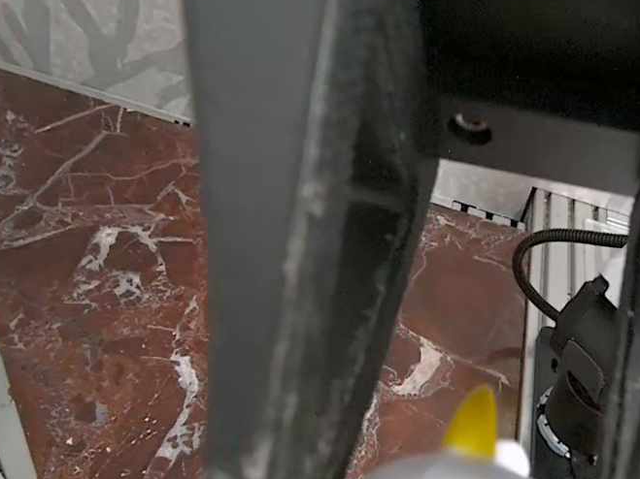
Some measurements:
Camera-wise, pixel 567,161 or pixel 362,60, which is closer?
pixel 362,60
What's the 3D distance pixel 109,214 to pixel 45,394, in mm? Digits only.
183
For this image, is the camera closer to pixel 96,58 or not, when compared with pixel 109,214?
No.
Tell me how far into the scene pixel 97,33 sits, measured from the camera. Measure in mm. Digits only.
813
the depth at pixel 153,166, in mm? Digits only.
697
